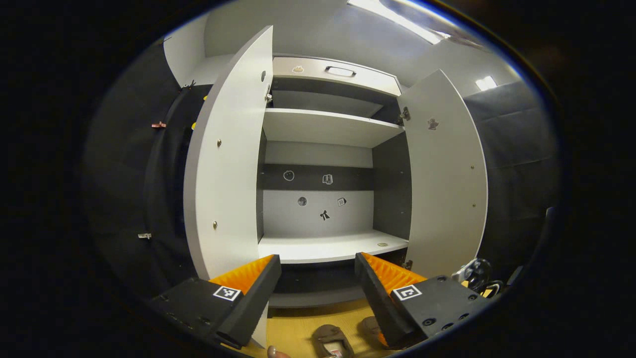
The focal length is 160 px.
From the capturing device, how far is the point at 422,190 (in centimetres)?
40.1

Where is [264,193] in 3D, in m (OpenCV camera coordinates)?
(-0.215, 0.059, 0.625)

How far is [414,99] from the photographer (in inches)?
15.91

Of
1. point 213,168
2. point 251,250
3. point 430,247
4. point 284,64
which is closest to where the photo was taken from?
point 213,168

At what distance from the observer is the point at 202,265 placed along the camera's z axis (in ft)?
0.319

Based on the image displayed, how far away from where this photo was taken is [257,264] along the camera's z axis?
124 mm

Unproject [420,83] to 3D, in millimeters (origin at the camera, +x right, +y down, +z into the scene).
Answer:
(350, -373, 350)

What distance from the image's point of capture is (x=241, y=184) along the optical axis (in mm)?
255

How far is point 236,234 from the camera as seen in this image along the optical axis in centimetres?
20.9

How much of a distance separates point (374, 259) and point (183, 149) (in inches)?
40.85

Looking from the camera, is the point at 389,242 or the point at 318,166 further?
the point at 318,166

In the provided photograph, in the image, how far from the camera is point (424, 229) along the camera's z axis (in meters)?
0.373

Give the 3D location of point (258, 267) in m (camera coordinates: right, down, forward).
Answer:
(-0.054, 0.091, 0.120)

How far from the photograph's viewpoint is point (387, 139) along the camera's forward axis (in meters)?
0.589

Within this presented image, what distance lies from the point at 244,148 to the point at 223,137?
0.329 ft

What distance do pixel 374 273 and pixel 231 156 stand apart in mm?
227

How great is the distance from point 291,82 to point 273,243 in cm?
64.4

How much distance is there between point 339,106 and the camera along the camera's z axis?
2.070 ft

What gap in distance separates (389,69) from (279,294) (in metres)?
2.225

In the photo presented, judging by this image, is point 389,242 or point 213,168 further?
point 389,242

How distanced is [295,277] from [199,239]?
581 millimetres

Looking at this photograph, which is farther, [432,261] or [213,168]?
[432,261]

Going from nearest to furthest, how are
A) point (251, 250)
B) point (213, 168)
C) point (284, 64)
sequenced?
point (213, 168)
point (251, 250)
point (284, 64)
